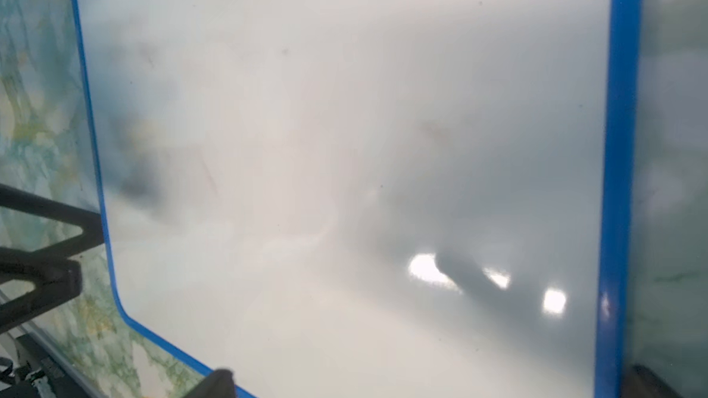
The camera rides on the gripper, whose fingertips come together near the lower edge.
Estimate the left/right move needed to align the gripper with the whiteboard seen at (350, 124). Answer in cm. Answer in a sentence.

Lining my fingers up with the whiteboard seen at (350, 124) takes a sideways move of 2.2 cm to the left.

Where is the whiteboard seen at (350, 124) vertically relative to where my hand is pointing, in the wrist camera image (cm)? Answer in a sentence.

On the wrist cam picture, the whiteboard seen at (350, 124) is away from where the fingers aim, vertically, by 4.1 cm up.

